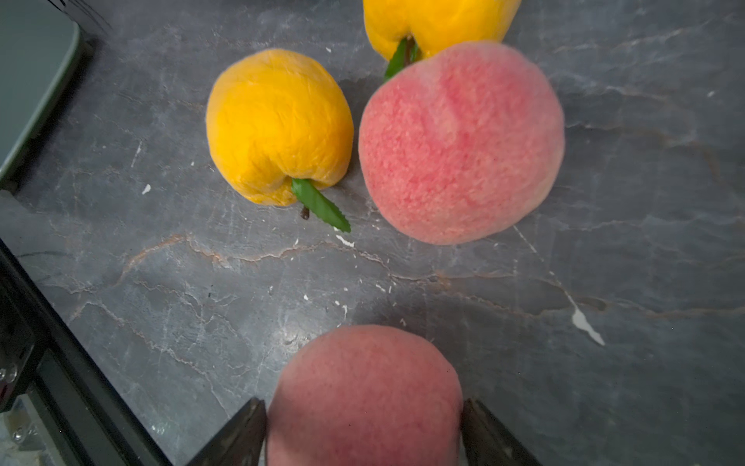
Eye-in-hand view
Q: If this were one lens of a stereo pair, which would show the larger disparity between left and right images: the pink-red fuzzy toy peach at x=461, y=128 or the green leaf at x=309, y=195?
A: The pink-red fuzzy toy peach.
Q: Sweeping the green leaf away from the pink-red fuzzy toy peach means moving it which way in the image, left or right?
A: Left.
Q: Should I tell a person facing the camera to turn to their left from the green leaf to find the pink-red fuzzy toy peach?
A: Yes.
